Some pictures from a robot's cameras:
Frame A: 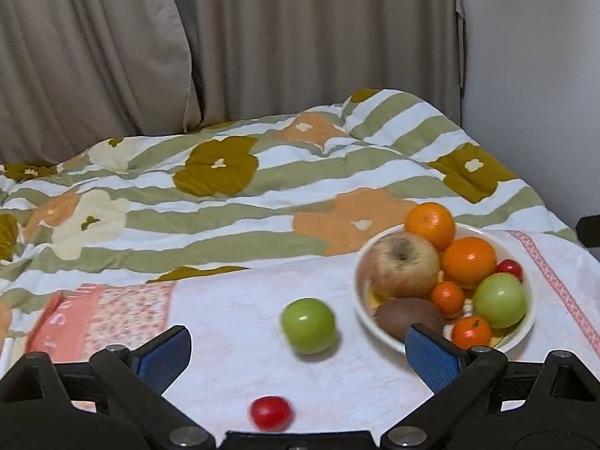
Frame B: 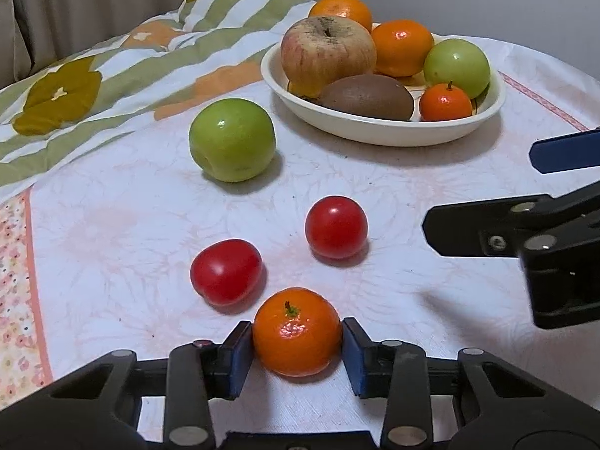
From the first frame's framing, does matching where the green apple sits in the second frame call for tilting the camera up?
No

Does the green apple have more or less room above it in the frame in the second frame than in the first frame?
Less

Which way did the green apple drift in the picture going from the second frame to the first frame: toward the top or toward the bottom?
Toward the bottom

